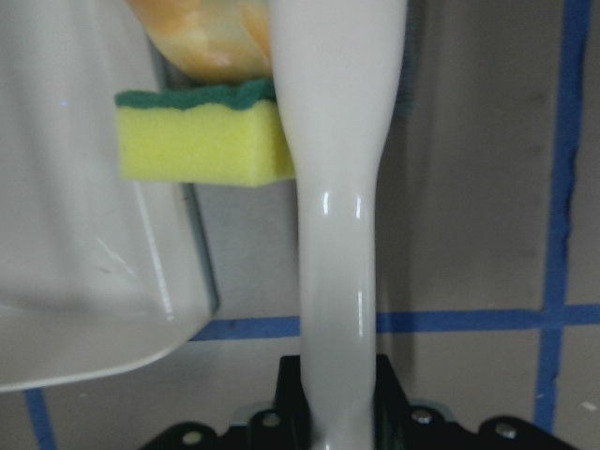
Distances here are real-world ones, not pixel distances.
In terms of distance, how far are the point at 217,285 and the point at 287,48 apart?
0.346ft

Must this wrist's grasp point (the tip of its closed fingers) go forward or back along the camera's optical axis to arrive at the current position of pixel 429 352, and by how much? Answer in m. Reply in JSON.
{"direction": "forward", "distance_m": 0.032}

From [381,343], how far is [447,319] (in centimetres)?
3.1

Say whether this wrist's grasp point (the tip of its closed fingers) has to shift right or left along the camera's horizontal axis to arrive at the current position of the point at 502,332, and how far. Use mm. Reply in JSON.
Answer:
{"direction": "right", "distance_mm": 75}

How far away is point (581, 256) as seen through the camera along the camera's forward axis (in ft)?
0.59

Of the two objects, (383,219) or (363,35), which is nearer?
(363,35)

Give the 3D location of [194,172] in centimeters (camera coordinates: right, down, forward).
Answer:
(-3.6, -1.6, 14.2)

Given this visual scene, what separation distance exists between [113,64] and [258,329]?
0.12m

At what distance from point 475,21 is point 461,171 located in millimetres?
55

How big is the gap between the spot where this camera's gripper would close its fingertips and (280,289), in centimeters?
4.6

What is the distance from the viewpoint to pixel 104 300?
0.19 metres

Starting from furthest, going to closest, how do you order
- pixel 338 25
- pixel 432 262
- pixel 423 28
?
pixel 432 262
pixel 423 28
pixel 338 25

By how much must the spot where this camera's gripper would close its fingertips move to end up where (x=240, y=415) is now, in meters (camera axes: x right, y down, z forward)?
(-0.039, 0.024, 0.028)

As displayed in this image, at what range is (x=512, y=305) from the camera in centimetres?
18.6

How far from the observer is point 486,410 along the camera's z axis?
19.9cm

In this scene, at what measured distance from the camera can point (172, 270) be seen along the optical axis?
186 mm

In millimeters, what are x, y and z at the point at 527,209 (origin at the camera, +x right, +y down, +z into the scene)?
(90, -5, 175)

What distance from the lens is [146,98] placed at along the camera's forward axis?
0.14 m

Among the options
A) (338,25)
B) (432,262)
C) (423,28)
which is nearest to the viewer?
(338,25)

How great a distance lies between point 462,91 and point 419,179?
0.120ft

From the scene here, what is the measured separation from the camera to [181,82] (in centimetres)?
15.9

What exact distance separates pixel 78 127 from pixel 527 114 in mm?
176

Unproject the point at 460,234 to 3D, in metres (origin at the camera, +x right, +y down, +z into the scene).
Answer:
(0.064, 0.005, 0.178)

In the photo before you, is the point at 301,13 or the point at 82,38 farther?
the point at 82,38

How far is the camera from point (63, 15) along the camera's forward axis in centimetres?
16.1

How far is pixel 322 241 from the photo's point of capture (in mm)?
129

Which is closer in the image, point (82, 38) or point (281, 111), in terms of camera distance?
point (281, 111)
